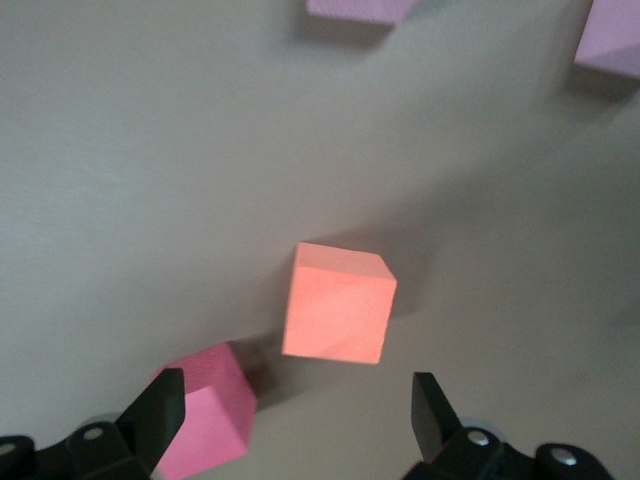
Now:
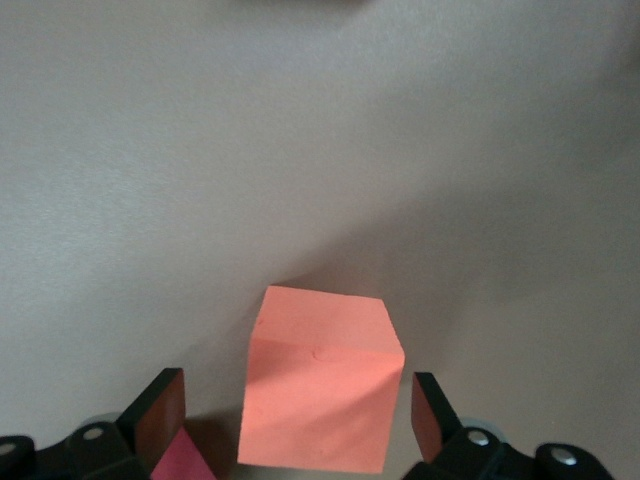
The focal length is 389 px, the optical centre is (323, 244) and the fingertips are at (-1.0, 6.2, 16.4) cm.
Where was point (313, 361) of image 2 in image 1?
[337, 283]
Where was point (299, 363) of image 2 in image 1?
[329, 285]
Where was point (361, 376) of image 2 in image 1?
[368, 294]
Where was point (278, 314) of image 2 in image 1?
[311, 257]
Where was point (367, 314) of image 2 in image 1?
[370, 260]
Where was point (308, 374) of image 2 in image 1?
[334, 292]
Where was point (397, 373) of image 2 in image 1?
[391, 292]
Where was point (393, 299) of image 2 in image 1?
[387, 254]
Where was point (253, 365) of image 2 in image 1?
[297, 285]
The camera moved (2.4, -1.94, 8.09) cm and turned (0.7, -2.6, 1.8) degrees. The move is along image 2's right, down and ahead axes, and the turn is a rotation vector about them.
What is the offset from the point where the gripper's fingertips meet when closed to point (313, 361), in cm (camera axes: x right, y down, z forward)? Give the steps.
Same point in image 1: (337, 283)
Lens distortion: small
With the camera's turn undone = (337, 283) rotated by (-0.7, 2.6, -1.8) degrees = (356, 287)
Shift in y = 287 - 361 = -74 px
Pixels from centre = 287 - 244 = 43 px
Depth = (focal length * move down - pixels from centre * move ahead) / shift = (389 * (-1.94) - 43 * 8.09) / (-74) = (-754.66 - 347.87) / (-74) = -1102.53 / (-74) = 14.9 cm
Right of the camera = (x - centre x) * depth / focal length = (313 - 323) * 14.9 / 389 = -0.4 cm
Down from the camera = (y - centre y) * depth / focal length = (361 - 244) * 14.9 / 389 = 4.5 cm
From the fingertips = (right, down, depth) - fingertips = (-0.4, 4.5, 14.9) - (-1.0, 6.2, 16.4) = (0.6, -1.7, -1.5) cm
Between the fingers? no
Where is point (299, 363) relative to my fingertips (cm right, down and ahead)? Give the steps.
Same point in image 1: (329, 285)
Lens distortion: small
With the camera's turn undone = (329, 285) rotated by (-0.7, 2.6, -1.8) degrees = (348, 289)
Shift in y = 289 - 363 = -74 px
Pixels from centre = 289 - 244 = 45 px
Depth = (focal length * move down - pixels from centre * move ahead) / shift = (389 * (-1.94) - 45 * 8.09) / (-74) = (-754.66 - 364.05) / (-74) = -1118.71 / (-74) = 15.1 cm
Right of the camera = (x - centre x) * depth / focal length = (299 - 323) * 15.1 / 389 = -0.9 cm
Down from the camera = (y - centre y) * depth / focal length = (363 - 244) * 15.1 / 389 = 4.6 cm
From the fingertips = (right, down, depth) - fingertips = (-0.9, 4.6, 15.1) - (-1.0, 6.2, 16.4) = (0.1, -1.6, -1.3) cm
Between the fingers? maybe
